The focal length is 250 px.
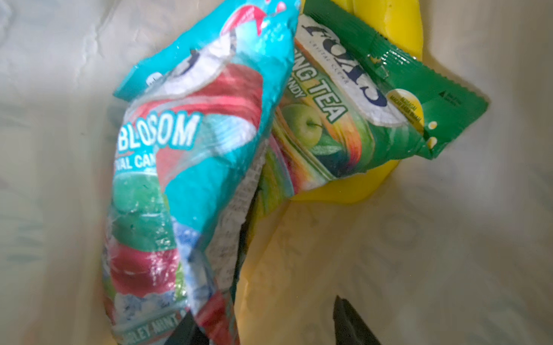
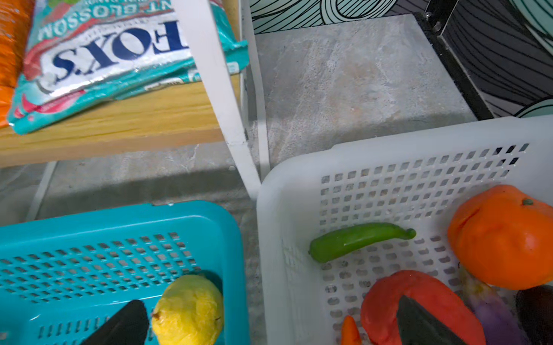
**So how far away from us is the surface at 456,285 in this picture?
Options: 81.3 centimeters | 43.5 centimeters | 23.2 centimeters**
23.2 centimeters

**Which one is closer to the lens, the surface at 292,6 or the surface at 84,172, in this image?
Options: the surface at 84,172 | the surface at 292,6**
the surface at 84,172

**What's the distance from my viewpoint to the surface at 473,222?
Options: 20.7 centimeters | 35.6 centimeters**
20.7 centimeters

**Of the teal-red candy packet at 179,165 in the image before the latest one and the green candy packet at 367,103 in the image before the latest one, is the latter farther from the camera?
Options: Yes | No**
Yes

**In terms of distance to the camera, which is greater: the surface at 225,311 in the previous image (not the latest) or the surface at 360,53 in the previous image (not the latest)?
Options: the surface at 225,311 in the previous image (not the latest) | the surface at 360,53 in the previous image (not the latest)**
the surface at 360,53 in the previous image (not the latest)

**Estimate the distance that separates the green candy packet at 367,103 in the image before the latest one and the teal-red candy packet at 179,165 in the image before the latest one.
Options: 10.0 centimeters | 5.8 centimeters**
10.0 centimeters

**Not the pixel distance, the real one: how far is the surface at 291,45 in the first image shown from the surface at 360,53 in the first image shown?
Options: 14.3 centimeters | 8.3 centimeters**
8.3 centimeters

